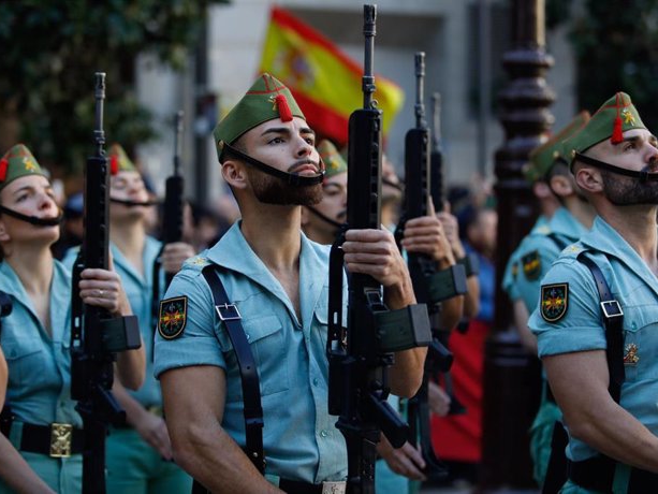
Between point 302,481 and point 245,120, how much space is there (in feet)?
3.94

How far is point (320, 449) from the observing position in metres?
4.47

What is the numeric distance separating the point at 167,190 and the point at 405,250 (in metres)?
1.48

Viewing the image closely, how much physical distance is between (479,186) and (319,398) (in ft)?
29.8

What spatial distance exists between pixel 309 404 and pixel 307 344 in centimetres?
19

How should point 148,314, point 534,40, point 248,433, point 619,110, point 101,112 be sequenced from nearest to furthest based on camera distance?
1. point 248,433
2. point 619,110
3. point 101,112
4. point 148,314
5. point 534,40

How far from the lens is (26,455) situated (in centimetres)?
592

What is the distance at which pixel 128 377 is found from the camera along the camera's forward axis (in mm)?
6234

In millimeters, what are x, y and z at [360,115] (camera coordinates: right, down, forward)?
(93, -394, 4281)

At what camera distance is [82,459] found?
603cm

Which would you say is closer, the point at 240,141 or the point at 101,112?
the point at 240,141

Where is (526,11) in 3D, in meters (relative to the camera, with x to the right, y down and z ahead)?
(1.28, -1.52, 9.22)

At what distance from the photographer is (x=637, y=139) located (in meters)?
5.15

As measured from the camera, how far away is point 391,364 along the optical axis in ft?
14.2

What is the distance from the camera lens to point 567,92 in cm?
2139

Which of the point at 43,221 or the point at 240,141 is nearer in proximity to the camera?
the point at 240,141

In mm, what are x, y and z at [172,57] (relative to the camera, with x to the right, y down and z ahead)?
(-1402, -1695, 12809)

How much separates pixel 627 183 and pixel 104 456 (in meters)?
2.44

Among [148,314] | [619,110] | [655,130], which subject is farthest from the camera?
[655,130]

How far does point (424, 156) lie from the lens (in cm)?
654

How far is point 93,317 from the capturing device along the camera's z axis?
5.88 meters

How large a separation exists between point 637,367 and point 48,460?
8.31ft

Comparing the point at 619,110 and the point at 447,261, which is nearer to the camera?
the point at 619,110
